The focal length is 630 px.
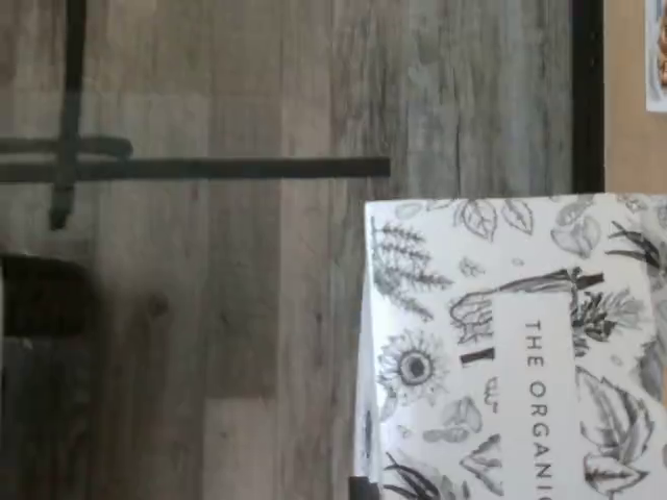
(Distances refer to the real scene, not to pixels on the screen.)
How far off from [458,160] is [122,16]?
0.342 m

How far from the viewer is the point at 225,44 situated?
1.943 ft

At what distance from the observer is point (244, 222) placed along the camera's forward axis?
57.9cm

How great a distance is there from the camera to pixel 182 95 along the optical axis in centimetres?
58.7

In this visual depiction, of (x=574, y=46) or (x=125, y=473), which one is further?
(x=574, y=46)

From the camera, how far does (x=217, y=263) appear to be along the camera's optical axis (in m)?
0.575

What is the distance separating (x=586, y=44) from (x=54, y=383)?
22.49 inches

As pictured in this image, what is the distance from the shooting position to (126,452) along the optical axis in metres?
0.558

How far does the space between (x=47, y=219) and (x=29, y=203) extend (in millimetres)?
22

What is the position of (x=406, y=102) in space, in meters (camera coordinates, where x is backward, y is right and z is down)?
(-0.589, 0.061, -0.149)

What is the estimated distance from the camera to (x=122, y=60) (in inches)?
23.18

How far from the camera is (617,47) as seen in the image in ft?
1.704

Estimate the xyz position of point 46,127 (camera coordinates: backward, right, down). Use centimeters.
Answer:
(-58.1, -27.2, -12.3)

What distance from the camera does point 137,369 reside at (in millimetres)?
565

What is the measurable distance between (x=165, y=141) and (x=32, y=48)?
0.495 feet

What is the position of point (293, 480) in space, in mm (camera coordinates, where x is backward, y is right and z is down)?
(-559, -43, 194)

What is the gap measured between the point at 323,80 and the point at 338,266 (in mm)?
175

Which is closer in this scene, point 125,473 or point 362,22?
point 125,473

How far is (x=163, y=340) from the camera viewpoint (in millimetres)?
568

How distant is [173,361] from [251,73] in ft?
0.904
